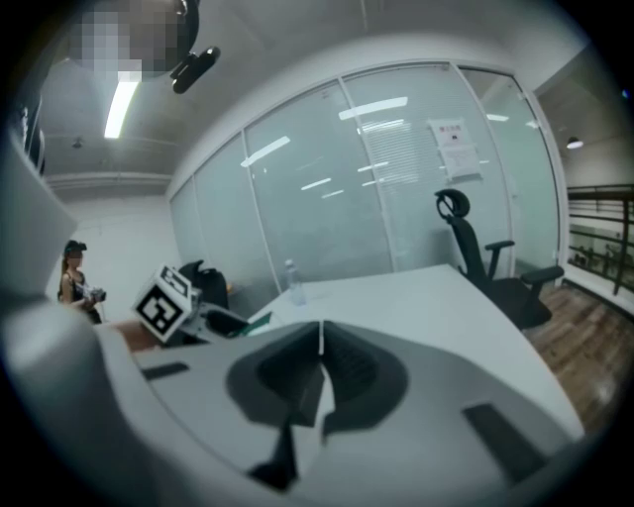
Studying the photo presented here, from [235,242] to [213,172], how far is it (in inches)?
37.42

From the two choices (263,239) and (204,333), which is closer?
(204,333)

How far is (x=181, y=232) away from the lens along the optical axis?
200.8cm

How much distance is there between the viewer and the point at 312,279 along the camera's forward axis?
4.316 feet

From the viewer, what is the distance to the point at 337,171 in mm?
1054

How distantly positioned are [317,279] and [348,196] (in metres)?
0.740

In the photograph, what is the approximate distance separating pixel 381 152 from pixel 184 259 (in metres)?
3.256

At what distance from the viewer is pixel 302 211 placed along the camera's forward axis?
3.980 feet

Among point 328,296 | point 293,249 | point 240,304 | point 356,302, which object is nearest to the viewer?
point 356,302

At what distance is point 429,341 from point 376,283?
1.451 feet

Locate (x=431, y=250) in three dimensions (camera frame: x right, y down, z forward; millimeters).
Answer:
(815, -12, 944)

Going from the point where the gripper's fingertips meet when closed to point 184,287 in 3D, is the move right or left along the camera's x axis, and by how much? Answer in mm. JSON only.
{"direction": "left", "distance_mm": 212}

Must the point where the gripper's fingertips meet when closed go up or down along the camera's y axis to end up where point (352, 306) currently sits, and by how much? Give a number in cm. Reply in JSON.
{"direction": "down", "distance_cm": 17.9}

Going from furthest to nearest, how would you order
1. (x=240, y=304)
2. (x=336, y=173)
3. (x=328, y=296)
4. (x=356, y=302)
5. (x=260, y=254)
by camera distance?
1. (x=240, y=304)
2. (x=260, y=254)
3. (x=336, y=173)
4. (x=328, y=296)
5. (x=356, y=302)

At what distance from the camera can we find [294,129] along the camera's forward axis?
3.537ft

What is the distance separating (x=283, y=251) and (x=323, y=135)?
1057mm

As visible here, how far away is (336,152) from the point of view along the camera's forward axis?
40.27 inches

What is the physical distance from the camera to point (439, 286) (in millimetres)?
518

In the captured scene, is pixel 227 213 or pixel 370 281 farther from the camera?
pixel 227 213

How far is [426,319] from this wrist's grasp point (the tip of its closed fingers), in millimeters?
463

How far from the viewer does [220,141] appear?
1.383 m

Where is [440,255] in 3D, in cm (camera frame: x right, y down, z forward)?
(88.8, 3.2, 92.7)

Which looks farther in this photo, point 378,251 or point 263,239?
point 263,239

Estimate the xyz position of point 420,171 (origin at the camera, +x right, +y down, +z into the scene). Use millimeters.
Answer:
(708, -565, 860)

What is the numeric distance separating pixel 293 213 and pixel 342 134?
2.485 ft

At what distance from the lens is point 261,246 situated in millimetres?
1432

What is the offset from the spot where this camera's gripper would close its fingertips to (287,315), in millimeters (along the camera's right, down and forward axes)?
(-143, 241, 539)
